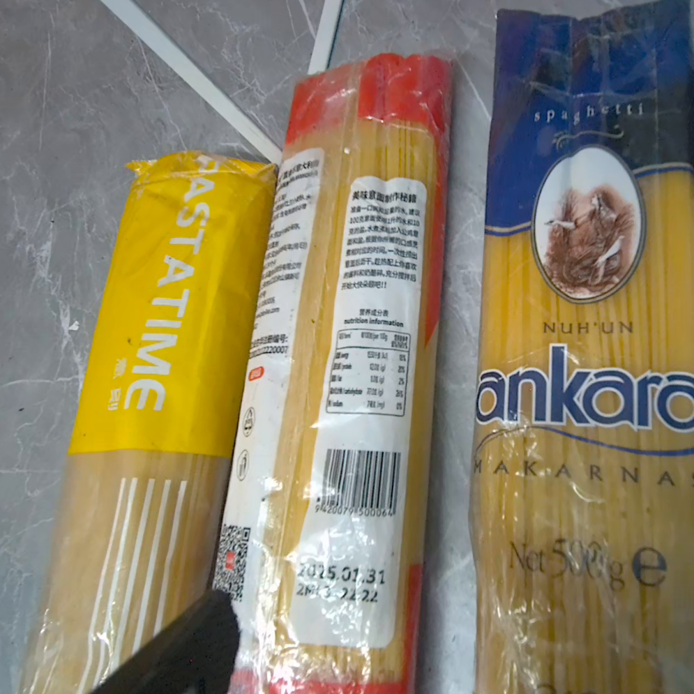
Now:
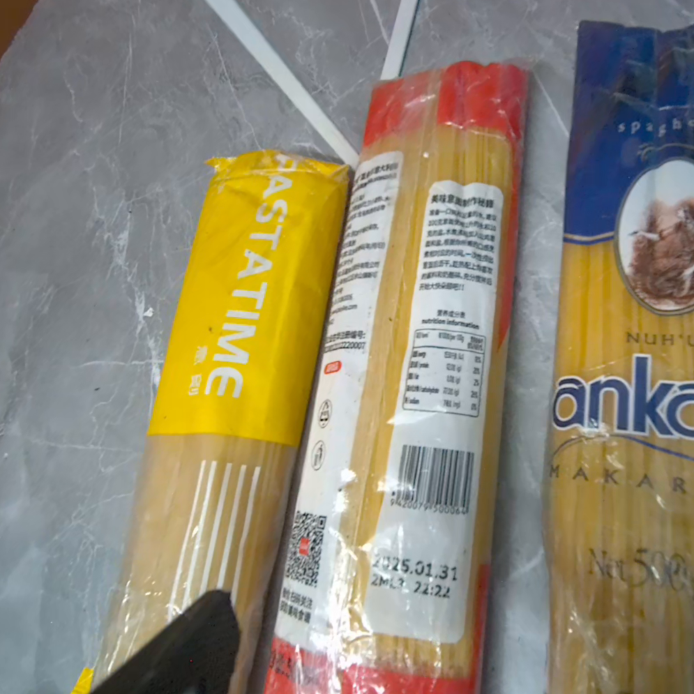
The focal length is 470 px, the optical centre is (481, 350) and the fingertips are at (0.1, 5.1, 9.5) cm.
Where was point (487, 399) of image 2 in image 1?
[413, 397]
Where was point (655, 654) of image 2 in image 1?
[575, 644]
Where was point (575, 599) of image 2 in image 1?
[497, 594]
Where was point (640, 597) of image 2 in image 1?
[559, 587]
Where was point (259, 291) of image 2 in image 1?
[181, 299]
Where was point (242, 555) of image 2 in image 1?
[168, 573]
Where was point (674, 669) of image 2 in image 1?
[593, 657]
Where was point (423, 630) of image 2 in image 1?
[351, 637]
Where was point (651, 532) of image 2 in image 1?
[569, 521]
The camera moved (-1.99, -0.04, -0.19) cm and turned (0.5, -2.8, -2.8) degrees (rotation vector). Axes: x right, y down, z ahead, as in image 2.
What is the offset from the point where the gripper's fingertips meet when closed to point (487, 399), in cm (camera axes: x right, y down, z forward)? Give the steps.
In image 1: (413, 397)
Lens distortion: small
Without the rotation = (413, 397) rotated by (-0.5, 2.8, 2.8) degrees = (434, 398)
Parallax in x = 434 - 487 = -53 px
Pixels from centre = 434 - 481 = -47 px
Depth = (focal length * move right - pixels from centre * move ahead) / parallax = (470 * (-1.99) - (-47) * (-0.19)) / (-53) = (-935.3 - 8.93) / (-53) = -944.23 / (-53) = 17.8 cm
Right of the camera ~ 0.2 cm
Down from the camera ~ 1.7 cm
From the fingertips = (right, down, depth) - fingertips = (0.2, 1.7, 17.8) - (0.1, 5.1, 9.5) = (0.1, -3.4, 8.3) cm
Between the fingers? no
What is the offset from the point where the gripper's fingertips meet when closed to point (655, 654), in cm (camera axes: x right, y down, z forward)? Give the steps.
In image 1: (575, 644)
Lens distortion: small
Without the rotation = (575, 644) rotated by (-0.5, 2.8, 2.8) degrees = (585, 658)
Parallax in x = 585 - 655 = -70 px
Pixels from centre = 585 - 481 = 104 px
Depth = (focal length * move right - pixels from centre * move ahead) / parallax = (470 * (-1.99) - 104 * (-0.19)) / (-70) = (-935.3 - (-19.76)) / (-70) = -915.54 / (-70) = 13.1 cm
Right of the camera ~ 4.9 cm
Down from the camera ~ 7.9 cm
From the fingertips = (right, down, depth) - fingertips = (4.9, 7.9, 13.1) - (0.1, 5.1, 9.5) = (4.8, 2.8, 3.6) cm
Between the fingers? no
